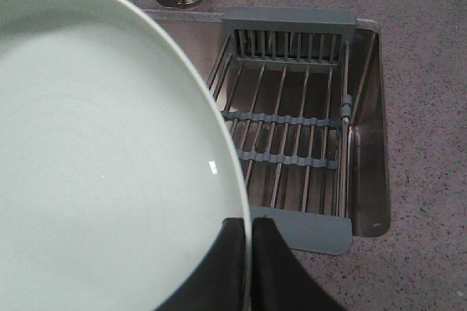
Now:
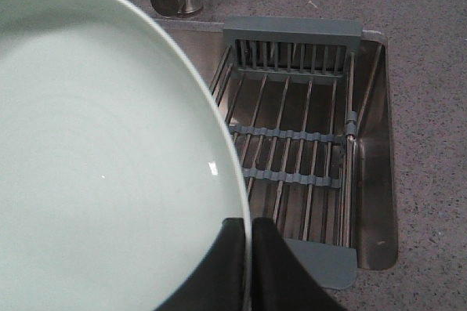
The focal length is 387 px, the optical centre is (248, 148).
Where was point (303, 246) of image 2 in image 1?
[302, 217]
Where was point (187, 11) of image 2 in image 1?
[187, 2]
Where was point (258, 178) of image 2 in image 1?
[258, 160]
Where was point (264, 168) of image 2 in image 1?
[263, 151]
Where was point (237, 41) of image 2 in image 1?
[236, 30]
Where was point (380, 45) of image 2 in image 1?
[374, 33]
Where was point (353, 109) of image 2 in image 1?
[348, 93]
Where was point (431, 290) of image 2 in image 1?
[421, 254]
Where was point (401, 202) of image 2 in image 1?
[393, 176]
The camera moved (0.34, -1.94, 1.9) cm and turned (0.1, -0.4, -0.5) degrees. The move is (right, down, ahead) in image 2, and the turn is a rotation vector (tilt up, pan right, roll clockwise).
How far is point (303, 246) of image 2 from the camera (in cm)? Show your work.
Same point in image 1: (302, 217)
Lens distortion: small
Corrected for the turn = (302, 217) rotated by (-0.1, 0.4, 0.5) degrees = (304, 218)
Parallax in y = 218 - 246 = -28 px
Pixels from centre = 218 - 148 = 70 px
Depth = (focal length * move down - pixels from centre * move ahead) / parallax = (387 * (-1.94) - 70 * 1.9) / (-28) = (-750.78 - 133) / (-28) = -883.78 / (-28) = 31.6 cm
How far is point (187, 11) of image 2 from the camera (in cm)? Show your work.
Same point in image 1: (187, 2)
Lens distortion: small
Corrected for the turn = (187, 2) rotated by (-0.1, 0.4, 0.5) degrees = (191, 2)
Parallax in y = 2 - 11 = -9 px, too small to triangulate
Estimated depth ≈ 58.5 cm
